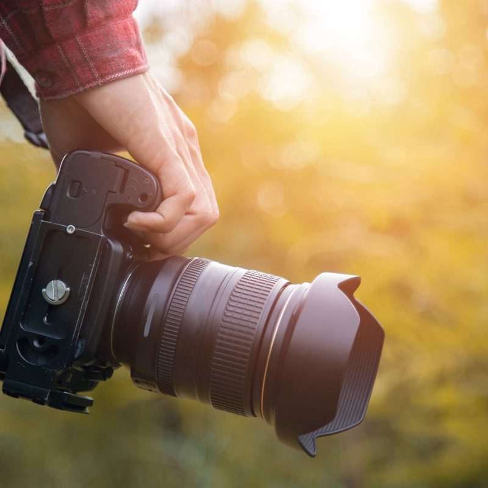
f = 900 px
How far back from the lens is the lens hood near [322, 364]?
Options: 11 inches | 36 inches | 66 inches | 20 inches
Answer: 20 inches
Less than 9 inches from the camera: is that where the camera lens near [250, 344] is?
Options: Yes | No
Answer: No
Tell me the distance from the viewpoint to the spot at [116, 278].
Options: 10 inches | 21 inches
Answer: 21 inches
